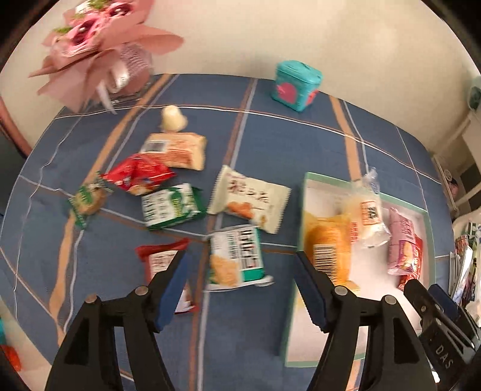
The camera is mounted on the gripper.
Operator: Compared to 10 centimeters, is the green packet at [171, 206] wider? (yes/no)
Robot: No.
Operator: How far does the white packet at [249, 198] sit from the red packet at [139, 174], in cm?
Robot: 13.1 centimeters.
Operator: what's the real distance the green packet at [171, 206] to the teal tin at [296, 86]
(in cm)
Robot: 29.4 centimeters.
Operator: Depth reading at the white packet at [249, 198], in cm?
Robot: 21.6 centimeters.
